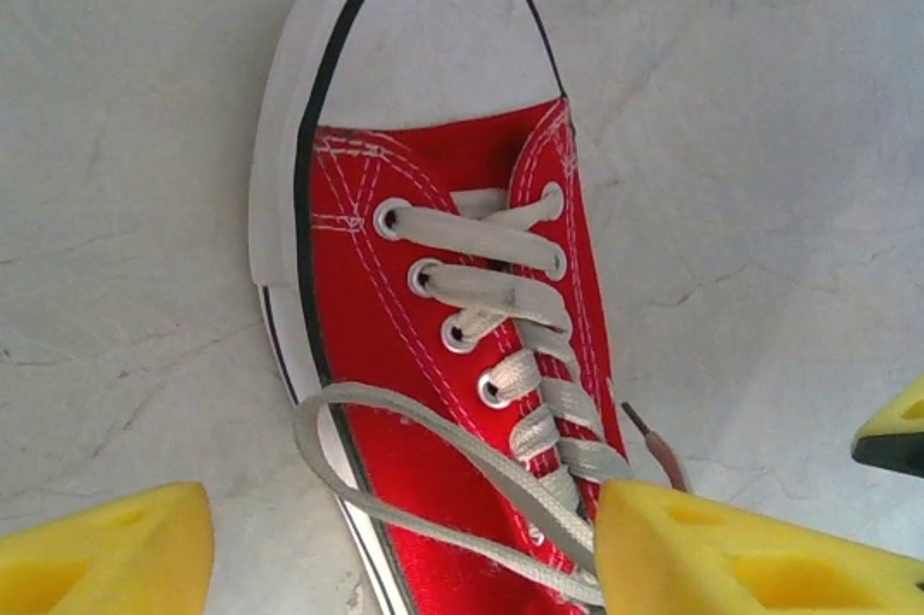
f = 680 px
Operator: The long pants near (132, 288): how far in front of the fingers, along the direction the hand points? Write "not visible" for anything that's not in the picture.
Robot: not visible
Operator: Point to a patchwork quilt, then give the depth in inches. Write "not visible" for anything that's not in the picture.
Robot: not visible
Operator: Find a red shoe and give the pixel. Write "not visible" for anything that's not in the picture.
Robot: (391, 363)
